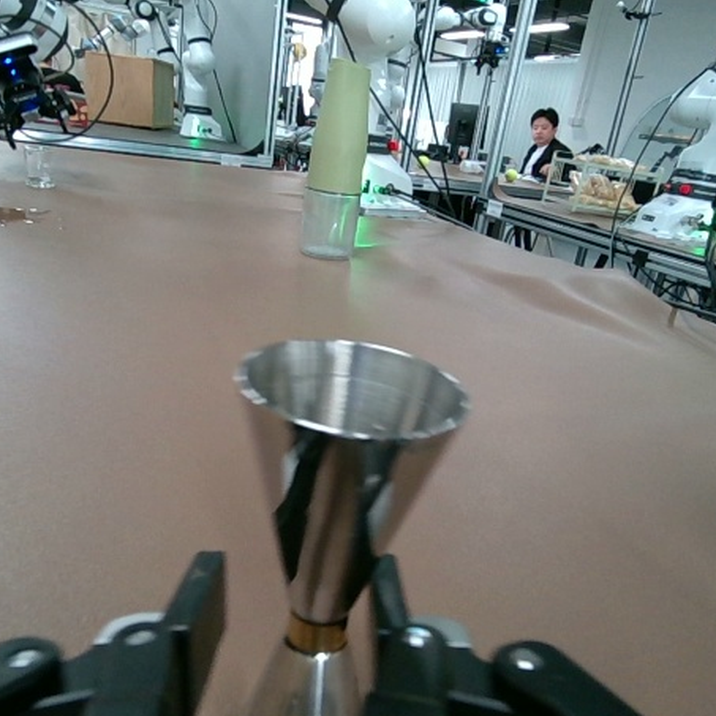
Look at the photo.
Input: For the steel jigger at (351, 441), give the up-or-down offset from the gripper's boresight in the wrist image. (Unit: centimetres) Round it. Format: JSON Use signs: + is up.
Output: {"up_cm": 5}
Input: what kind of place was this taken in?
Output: a robotics lab or workshop
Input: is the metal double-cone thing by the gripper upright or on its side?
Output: It's upright, with its wide open end facing up.
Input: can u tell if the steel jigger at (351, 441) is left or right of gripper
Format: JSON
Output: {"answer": "right"}
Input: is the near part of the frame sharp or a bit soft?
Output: a bit soft and blurry
